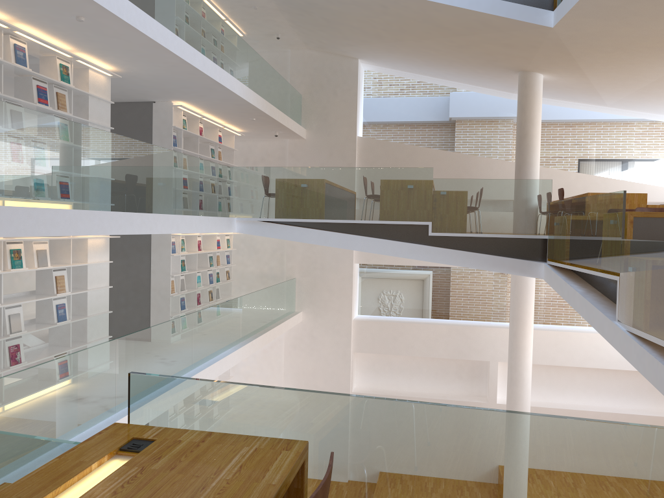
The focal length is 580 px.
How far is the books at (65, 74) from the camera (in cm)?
653.8
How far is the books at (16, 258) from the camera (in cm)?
588.2
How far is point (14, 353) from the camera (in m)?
5.89
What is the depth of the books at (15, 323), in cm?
589.6
